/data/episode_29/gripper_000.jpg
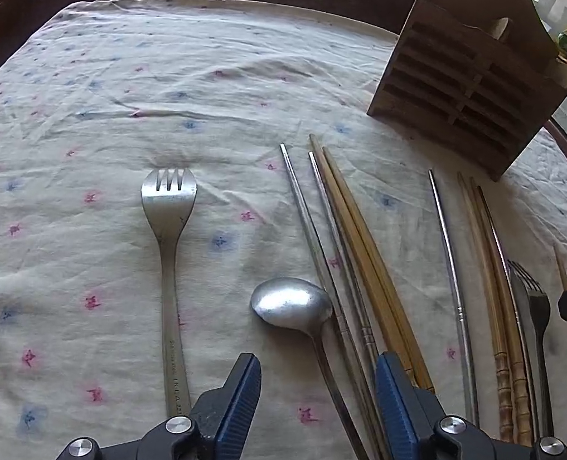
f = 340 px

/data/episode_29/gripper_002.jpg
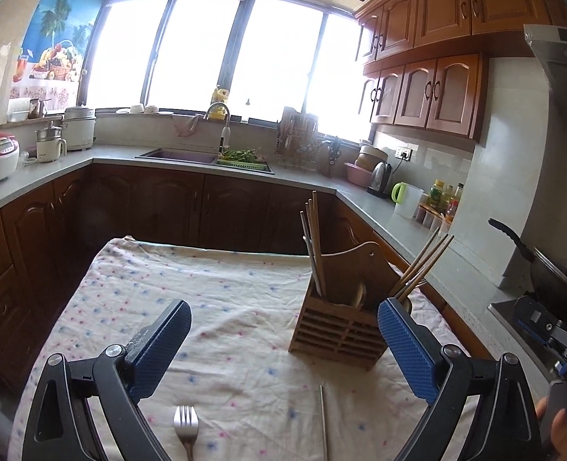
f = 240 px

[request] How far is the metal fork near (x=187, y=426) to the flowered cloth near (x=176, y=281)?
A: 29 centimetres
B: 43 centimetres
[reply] A: 29 centimetres
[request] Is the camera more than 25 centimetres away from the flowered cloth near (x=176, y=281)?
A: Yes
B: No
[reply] A: Yes
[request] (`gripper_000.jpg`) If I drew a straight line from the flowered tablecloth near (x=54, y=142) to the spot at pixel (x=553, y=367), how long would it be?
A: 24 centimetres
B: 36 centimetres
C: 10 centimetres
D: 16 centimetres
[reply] B: 36 centimetres
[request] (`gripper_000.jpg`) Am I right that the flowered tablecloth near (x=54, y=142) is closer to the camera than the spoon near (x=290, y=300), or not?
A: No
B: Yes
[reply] A: No
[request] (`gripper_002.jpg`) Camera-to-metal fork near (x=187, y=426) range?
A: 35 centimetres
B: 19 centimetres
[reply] B: 19 centimetres
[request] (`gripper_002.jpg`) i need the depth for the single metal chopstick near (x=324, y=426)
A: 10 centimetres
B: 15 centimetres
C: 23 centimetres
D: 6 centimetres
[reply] C: 23 centimetres
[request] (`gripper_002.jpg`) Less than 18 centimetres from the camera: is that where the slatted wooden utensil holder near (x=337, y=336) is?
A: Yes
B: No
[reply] B: No
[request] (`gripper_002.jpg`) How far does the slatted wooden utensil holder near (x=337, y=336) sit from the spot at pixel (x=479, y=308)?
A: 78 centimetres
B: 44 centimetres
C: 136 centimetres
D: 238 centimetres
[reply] B: 44 centimetres
